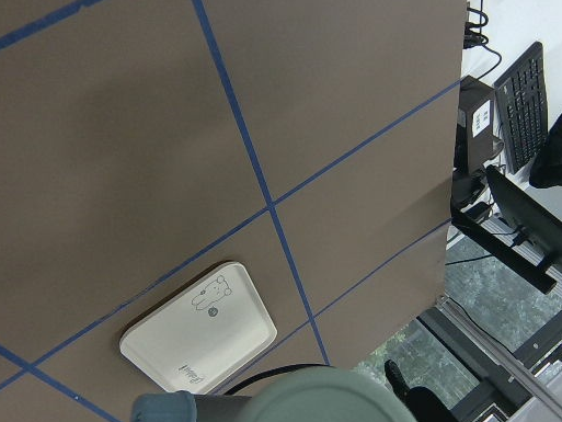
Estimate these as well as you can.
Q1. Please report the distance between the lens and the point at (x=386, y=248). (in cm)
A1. Somewhere near 107.7 cm.

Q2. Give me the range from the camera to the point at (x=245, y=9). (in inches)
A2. That's 21.4 in.

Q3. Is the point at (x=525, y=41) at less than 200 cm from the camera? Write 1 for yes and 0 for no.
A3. 1

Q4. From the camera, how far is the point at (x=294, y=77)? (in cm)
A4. I'd estimate 64.0 cm.

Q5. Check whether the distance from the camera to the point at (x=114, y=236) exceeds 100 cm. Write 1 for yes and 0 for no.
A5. 0

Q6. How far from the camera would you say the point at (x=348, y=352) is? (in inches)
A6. 51.9 in or so.

